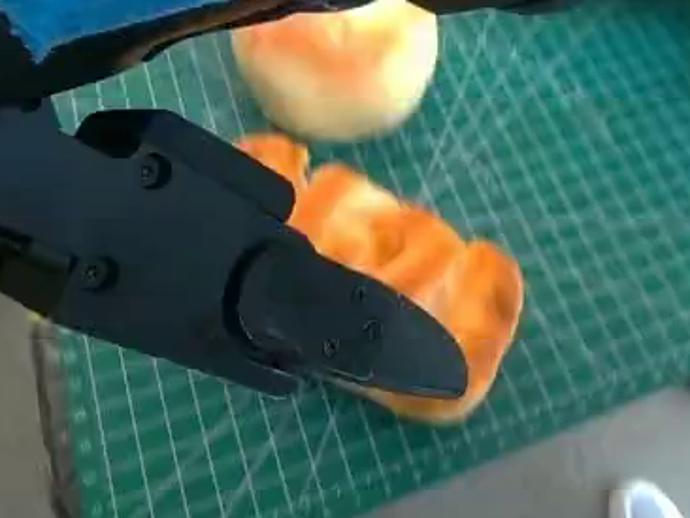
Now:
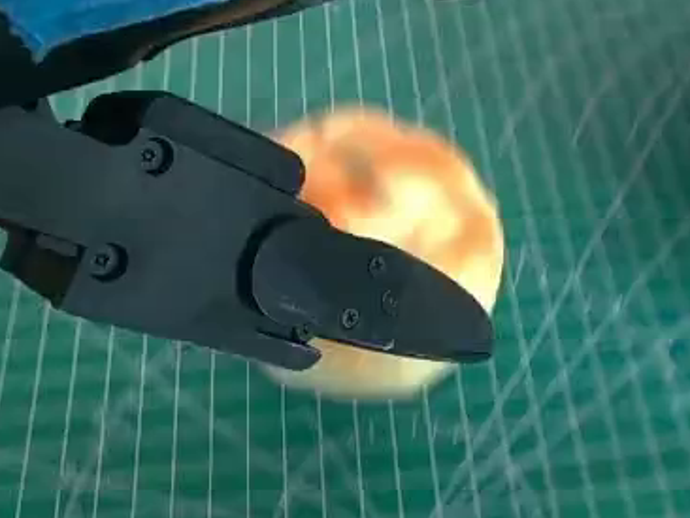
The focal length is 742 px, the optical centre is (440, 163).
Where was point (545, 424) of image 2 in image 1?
[483, 129]
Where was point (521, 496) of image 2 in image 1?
[476, 169]
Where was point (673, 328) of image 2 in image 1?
[554, 61]
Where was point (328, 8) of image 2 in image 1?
out of view
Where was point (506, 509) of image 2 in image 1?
[468, 178]
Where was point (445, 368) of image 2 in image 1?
[408, 107]
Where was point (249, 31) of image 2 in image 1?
out of view
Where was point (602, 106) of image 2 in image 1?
out of view
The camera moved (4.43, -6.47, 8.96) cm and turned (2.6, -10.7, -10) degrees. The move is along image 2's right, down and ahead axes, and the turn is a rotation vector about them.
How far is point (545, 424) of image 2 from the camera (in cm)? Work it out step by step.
Same point in image 1: (483, 129)
Lens distortion: small
With the camera's turn undone = (483, 129) rotated by (-2.6, 10.7, 10) degrees = (627, 183)
Parallax in y = 183 - 424 = -241 px
Pixels from centre = 183 - 163 = 20 px
Depth = (focal length · move down - pixels from centre · move ahead) / parallax = (742 · (-6.47) - 20 · 8.96) / (-241) = (-4800.74 - 179.2) / (-241) = -4979.94 / (-241) = 20.7 cm
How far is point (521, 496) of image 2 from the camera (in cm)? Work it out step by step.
Same point in image 1: (476, 169)
Lens distortion: small
With the camera's turn undone = (476, 169) rotated by (-2.6, 10.7, 10) degrees = (613, 222)
Parallax in y = 222 - 496 = -274 px
Pixels from centre = 222 - 163 = 59 px
Depth = (focal length · move down - pixels from centre · move ahead) / parallax = (742 · (-6.47) - 59 · 8.96) / (-274) = (-4800.74 - 528.64) / (-274) = -5329.38 / (-274) = 19.5 cm
